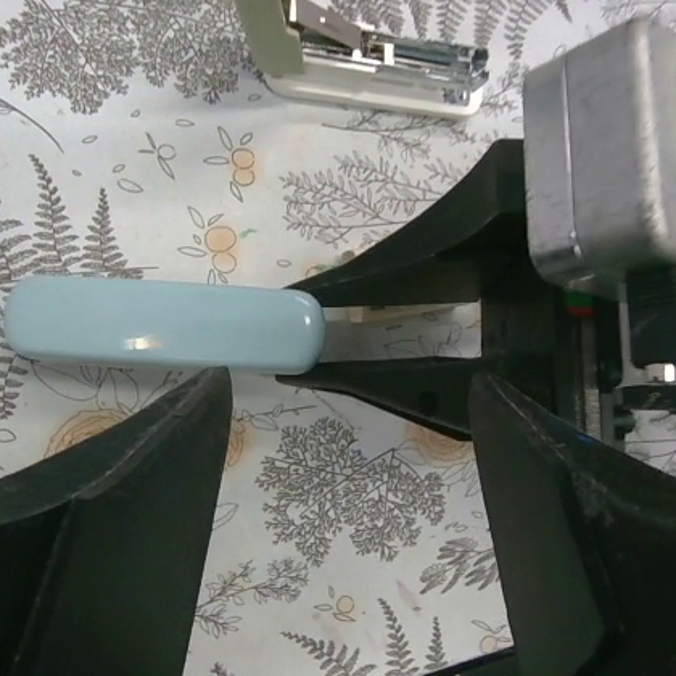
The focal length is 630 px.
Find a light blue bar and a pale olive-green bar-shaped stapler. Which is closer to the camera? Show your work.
Light blue bar: pixel (84, 321), depth ≈ 20.4 cm
Pale olive-green bar-shaped stapler: pixel (313, 55), depth ≈ 25.3 cm
Comparison: 20.4 < 25.3
Closer: light blue bar
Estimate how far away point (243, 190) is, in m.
0.267
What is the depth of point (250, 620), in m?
0.250
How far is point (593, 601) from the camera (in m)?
0.075
